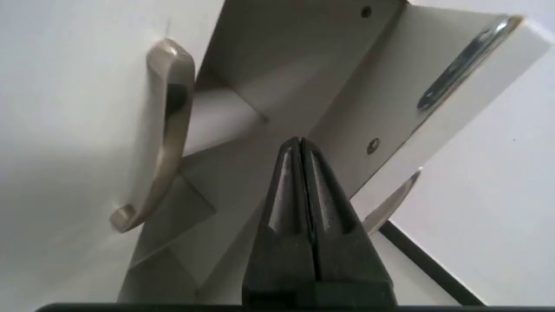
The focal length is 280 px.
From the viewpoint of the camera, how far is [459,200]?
80.7 centimetres

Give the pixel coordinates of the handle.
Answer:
[169, 113]
